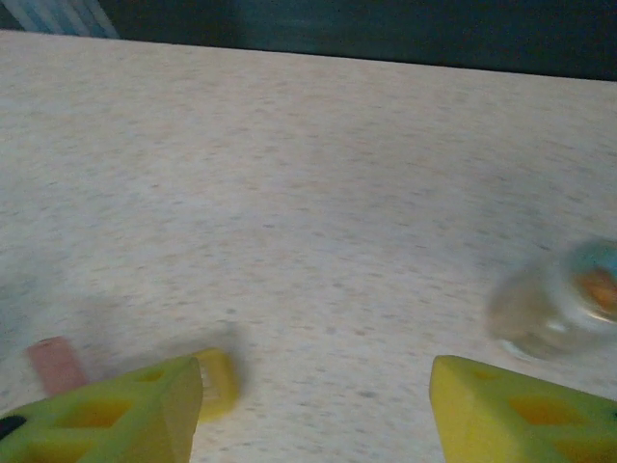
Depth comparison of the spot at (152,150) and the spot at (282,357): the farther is the spot at (152,150).
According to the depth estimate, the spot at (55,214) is 324 millimeters from the camera.
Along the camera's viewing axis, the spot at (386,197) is 291 millimeters out.
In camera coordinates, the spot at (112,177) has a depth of 333 millimeters.
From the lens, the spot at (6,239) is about 321 millimeters away.
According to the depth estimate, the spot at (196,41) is 386 millimeters from the camera.
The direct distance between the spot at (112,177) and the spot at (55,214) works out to 57 millimeters.
